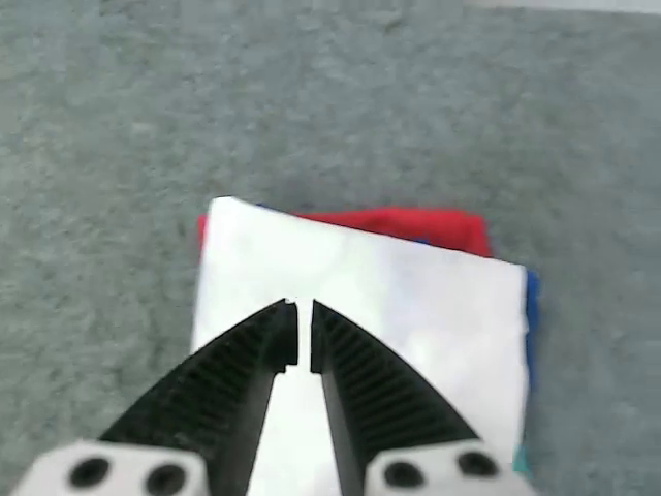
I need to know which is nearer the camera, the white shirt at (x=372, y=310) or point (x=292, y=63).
white shirt at (x=372, y=310)

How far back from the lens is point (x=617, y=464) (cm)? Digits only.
28.5

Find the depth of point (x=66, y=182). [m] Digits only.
0.289

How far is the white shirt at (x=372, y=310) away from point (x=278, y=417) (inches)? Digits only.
3.1

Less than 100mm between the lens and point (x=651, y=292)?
No.

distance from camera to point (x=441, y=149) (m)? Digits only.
0.308

